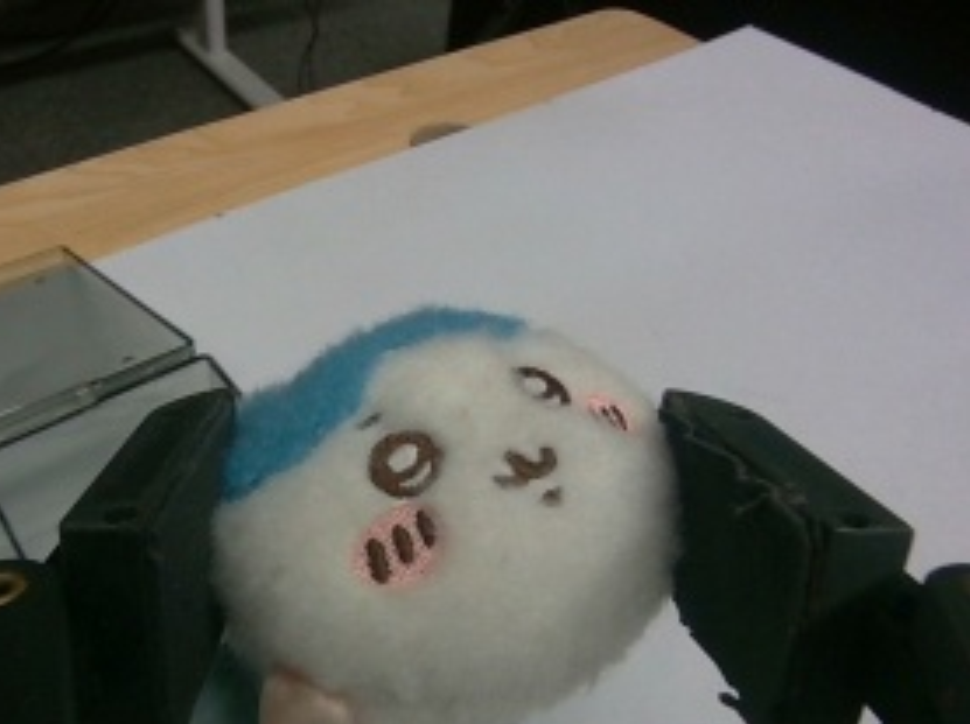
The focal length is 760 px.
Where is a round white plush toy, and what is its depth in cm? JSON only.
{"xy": [442, 519], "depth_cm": 7.2}
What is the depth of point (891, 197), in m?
0.37
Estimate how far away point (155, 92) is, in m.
1.64
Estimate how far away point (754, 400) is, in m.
0.27
